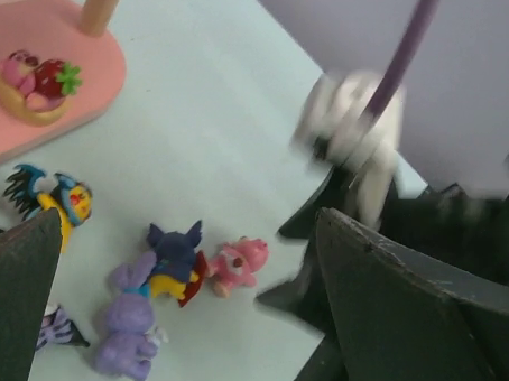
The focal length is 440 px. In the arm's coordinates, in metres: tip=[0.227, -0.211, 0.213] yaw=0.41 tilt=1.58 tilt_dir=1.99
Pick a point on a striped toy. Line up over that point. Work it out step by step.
Striped toy: pixel (61, 325)
Spot straight below the gripper: (43, 372)
Gap right in the image ≈ 0.000 m
Gap up in the image ≈ 0.020 m
Image right, in the arm's axes = (cos(yaw), sin(yaw)) = (cos(0.41), sin(0.41)) = (0.917, 0.399)
Image up, in the arm's axes = (-sin(yaw), cos(yaw)) = (-0.399, 0.917)
Move = gap right × image right + gap up × image up = 0.000 × (0.917, 0.399) + 0.020 × (-0.399, 0.917) = (-0.008, 0.018) m
Goal = tip + move = (0.227, -0.211) + (-0.008, 0.018) = (0.219, -0.193) m
Distance to move = √((-0.008)² + 0.018²) = 0.01970 m
Lined up before the move (within 0.02 m)? 0.01970 < 0.02, so yes
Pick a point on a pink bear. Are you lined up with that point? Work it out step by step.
Pink bear: pixel (238, 262)
Spot straight below the gripper: (43, 372)
Gap right in the image ≈ 0.142 m
Gap up in the image ≈ 0.102 m
Image right, in the arm's axes = (cos(yaw), sin(yaw)) = (cos(0.41), sin(0.41)) = (0.917, 0.399)
Image up, in the arm's axes = (-sin(yaw), cos(yaw)) = (-0.399, 0.917)
Move = gap right × image right + gap up × image up = 0.142 × (0.917, 0.399) + 0.102 × (-0.399, 0.917) = (0.090, 0.150) m
Goal = tip + move = (0.227, -0.211) + (0.090, 0.150) = (0.317, -0.061) m
Distance to move = √(0.090² + 0.150²) = 0.175 m
Lined up (within 0.02 m)? 0.175 ≥ 0.02, so no
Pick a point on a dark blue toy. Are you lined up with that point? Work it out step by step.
Dark blue toy: pixel (174, 256)
Spot straight below the gripper: (43, 372)
Gap right in the image ≈ 0.078 m
Gap up in the image ≈ 0.090 m
Image right, in the arm's axes = (cos(yaw), sin(yaw)) = (cos(0.41), sin(0.41)) = (0.917, 0.399)
Image up, in the arm's axes = (-sin(yaw), cos(yaw)) = (-0.399, 0.917)
Move = gap right × image right + gap up × image up = 0.078 × (0.917, 0.399) + 0.090 × (-0.399, 0.917) = (0.036, 0.114) m
Goal = tip + move = (0.227, -0.211) + (0.036, 0.114) = (0.263, -0.097) m
Distance to move = √(0.036² + 0.114²) = 0.120 m
Lined up (within 0.02 m)? 0.120 ≥ 0.02, so no
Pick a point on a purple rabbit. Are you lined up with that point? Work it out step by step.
Purple rabbit: pixel (126, 325)
Spot straight below the gripper: (43, 372)
Gap right in the image ≈ 0.043 m
Gap up in the image ≈ 0.028 m
Image right, in the arm's axes = (cos(yaw), sin(yaw)) = (cos(0.41), sin(0.41)) = (0.917, 0.399)
Image up, in the arm's axes = (-sin(yaw), cos(yaw)) = (-0.399, 0.917)
Move = gap right × image right + gap up × image up = 0.043 × (0.917, 0.399) + 0.028 × (-0.399, 0.917) = (0.028, 0.043) m
Goal = tip + move = (0.227, -0.211) + (0.028, 0.043) = (0.255, -0.168) m
Distance to move = √(0.028² + 0.043²) = 0.051 m
Lined up (within 0.02 m)? 0.051 ≥ 0.02, so no
